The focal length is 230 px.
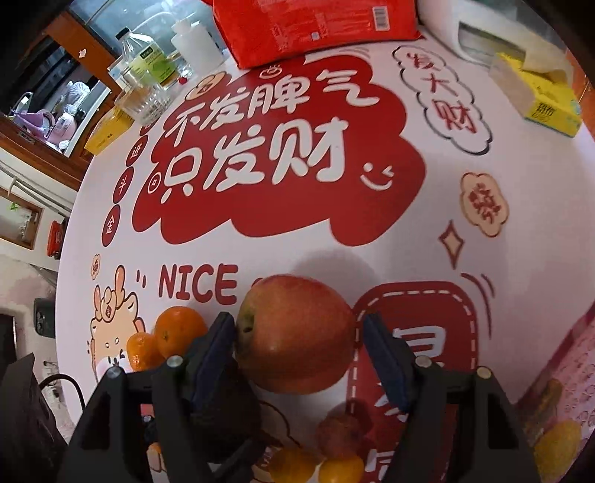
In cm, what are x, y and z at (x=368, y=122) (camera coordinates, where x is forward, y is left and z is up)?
(17.4, -6.4, 12.1)

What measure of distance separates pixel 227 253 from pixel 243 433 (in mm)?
137

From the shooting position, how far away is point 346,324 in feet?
0.32

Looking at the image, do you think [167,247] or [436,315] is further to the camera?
[167,247]

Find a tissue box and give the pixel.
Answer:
(539, 97)

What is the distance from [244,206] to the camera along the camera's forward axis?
185mm

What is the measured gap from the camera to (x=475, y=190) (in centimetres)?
13.6

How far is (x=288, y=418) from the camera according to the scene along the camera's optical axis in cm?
13.5

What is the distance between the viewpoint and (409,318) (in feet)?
0.43

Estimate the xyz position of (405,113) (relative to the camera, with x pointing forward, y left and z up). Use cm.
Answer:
(16.7, -10.2, 13.5)

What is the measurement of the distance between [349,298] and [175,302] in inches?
5.91

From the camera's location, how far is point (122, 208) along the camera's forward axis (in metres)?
0.25

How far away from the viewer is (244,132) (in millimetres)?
210

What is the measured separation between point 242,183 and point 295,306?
14.0 cm

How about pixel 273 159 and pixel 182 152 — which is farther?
pixel 182 152

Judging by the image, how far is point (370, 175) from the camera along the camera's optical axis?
6.37 inches

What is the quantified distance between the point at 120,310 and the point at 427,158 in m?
0.35

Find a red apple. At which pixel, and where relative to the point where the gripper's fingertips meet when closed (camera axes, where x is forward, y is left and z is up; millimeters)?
(295,334), offset (-42, 2, 5)

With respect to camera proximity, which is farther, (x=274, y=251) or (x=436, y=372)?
(x=274, y=251)
